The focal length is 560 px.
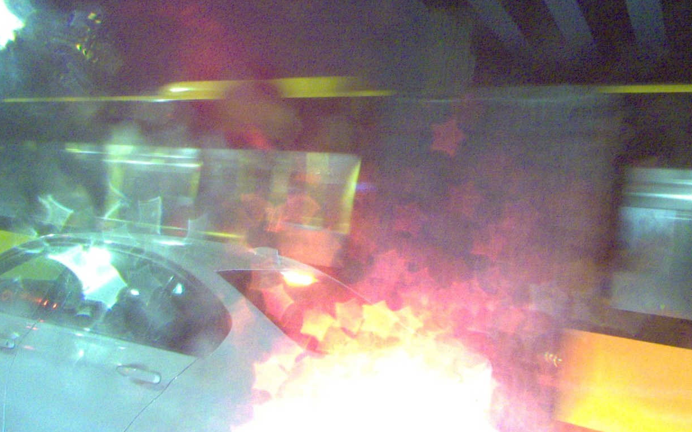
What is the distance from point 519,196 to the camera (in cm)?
431

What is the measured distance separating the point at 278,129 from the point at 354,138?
2.53 feet

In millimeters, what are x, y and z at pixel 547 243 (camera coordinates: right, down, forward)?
(1449, 195, 4223)

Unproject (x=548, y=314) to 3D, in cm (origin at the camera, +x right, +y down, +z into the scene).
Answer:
(145, 69, 418)

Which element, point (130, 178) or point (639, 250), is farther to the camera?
point (130, 178)

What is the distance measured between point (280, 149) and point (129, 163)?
10.7 feet

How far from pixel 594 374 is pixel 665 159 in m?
1.48

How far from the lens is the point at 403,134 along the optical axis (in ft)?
15.4

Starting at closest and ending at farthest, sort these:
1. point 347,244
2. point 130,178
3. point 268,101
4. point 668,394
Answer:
point 668,394 → point 268,101 → point 347,244 → point 130,178

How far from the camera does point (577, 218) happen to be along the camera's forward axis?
13.7 ft

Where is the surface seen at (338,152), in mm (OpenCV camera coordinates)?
(-73, -530, 4911)

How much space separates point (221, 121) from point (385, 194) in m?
1.94

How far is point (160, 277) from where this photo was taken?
8.65ft

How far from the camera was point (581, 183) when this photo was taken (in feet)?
13.8

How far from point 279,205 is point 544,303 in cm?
445

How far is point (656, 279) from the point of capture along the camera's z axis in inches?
153

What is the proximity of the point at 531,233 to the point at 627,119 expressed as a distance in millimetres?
986

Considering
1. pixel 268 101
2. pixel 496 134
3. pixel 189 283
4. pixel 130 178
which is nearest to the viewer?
pixel 189 283

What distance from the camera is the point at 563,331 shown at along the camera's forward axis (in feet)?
13.6

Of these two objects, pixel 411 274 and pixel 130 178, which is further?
pixel 130 178

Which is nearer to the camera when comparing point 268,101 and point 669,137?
point 669,137

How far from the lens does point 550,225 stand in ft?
13.9

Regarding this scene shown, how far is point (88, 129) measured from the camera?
631 centimetres
